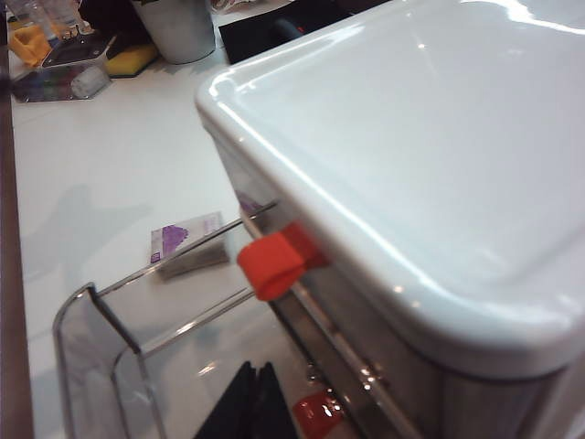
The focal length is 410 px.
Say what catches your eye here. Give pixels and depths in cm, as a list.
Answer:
- yellow sponge (132, 58): 89.1 cm
- metal cup (175, 26): 81.9 cm

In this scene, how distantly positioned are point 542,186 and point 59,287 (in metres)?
0.48

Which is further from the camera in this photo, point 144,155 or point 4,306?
point 144,155

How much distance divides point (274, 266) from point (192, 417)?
25.9cm

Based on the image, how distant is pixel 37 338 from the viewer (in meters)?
0.40

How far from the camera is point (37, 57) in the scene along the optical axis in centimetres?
102.7

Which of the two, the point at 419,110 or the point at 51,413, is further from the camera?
the point at 51,413

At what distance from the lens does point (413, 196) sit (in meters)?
0.09

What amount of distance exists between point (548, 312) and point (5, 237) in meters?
0.64

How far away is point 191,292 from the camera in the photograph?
0.41 meters

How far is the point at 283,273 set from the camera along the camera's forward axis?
11.1 cm

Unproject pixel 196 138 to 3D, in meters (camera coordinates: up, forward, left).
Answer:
(0.122, 0.636, 0.155)

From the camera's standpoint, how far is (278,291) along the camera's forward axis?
0.11 m

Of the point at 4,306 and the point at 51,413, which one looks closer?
the point at 51,413

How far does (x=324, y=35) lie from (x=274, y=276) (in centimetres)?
9.5

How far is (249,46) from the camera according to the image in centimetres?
81.8

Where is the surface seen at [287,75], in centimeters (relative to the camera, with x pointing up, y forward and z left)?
(4.6, 13.5, 0.3)

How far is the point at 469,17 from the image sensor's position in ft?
0.47
